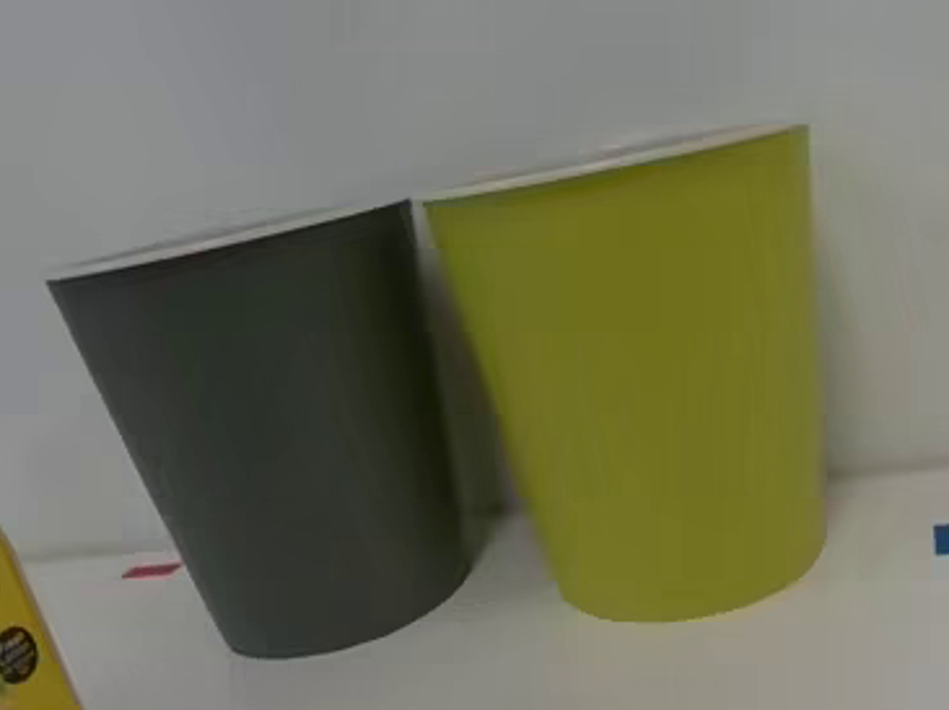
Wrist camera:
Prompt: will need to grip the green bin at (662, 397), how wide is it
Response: 16.9 cm

